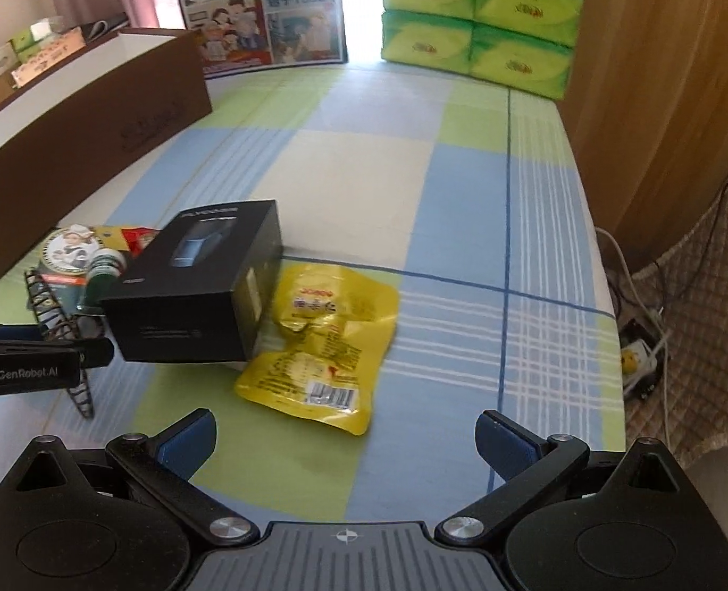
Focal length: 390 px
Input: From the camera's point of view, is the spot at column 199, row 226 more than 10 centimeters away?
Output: Yes.
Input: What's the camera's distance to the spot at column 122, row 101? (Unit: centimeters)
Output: Approx. 32.6 centimeters.
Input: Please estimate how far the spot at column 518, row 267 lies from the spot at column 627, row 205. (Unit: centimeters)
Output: Approx. 62.4 centimeters.
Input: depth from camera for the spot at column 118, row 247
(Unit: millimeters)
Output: Approx. 279 millimeters.
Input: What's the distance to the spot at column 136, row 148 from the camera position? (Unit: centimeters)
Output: Approx. 37.4 centimeters.
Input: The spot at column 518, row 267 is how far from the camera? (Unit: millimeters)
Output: Approx. 288 millimeters.
